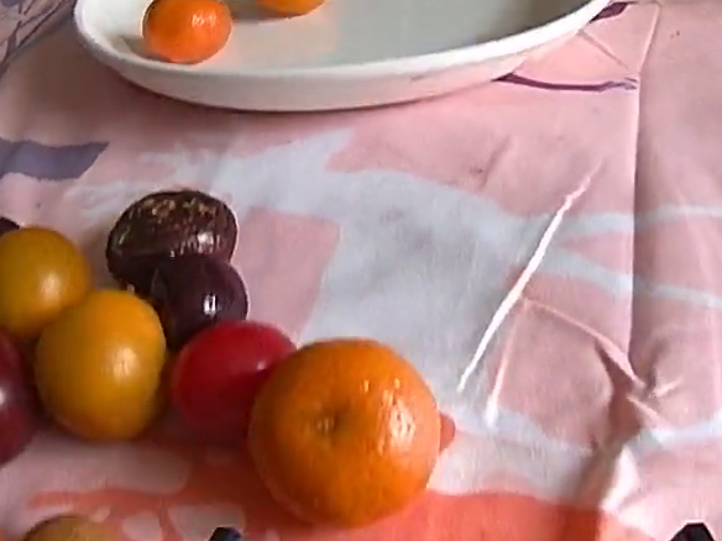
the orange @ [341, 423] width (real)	4.0 centimeters
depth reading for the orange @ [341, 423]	14.8 centimeters
